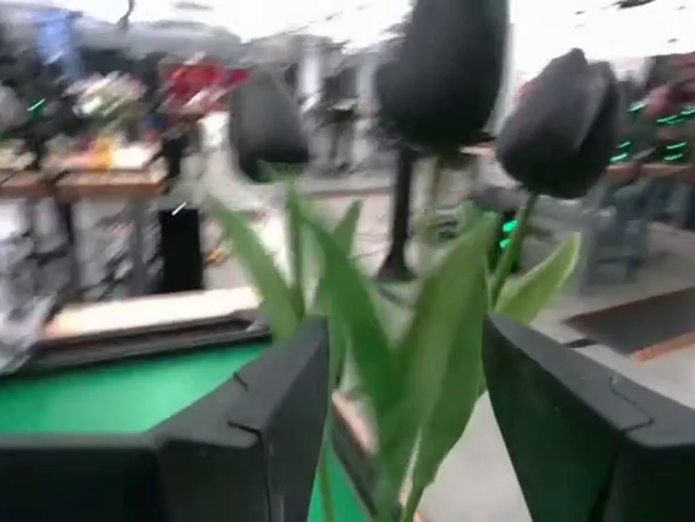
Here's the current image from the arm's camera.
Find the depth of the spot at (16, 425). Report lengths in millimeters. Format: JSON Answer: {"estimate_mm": 460}
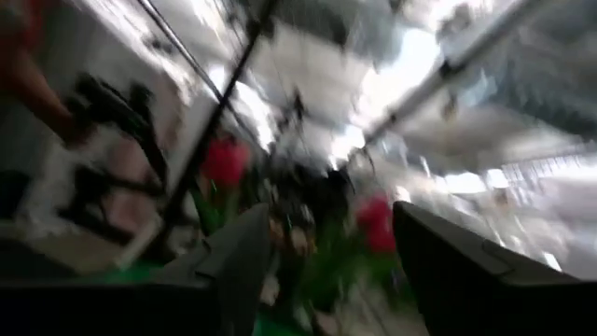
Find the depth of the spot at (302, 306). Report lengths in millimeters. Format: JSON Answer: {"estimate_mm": 713}
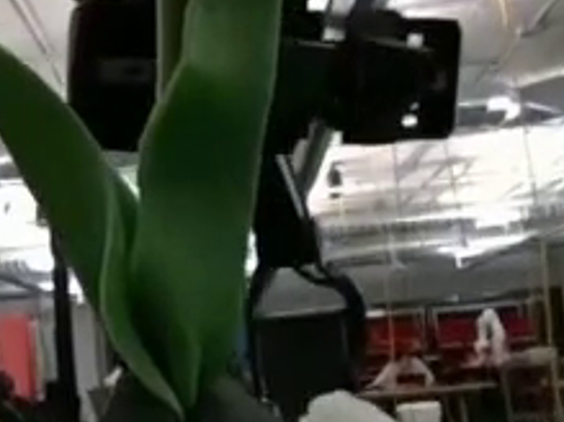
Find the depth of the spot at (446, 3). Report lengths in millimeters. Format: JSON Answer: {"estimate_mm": 4558}
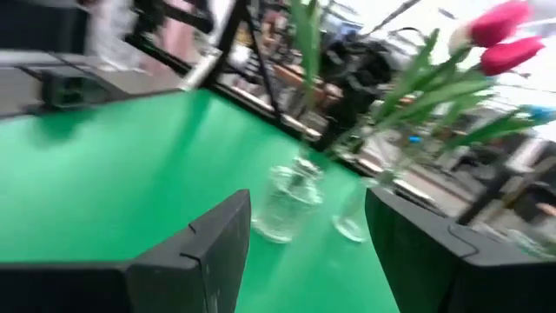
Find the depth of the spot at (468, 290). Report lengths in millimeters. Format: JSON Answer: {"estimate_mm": 55}
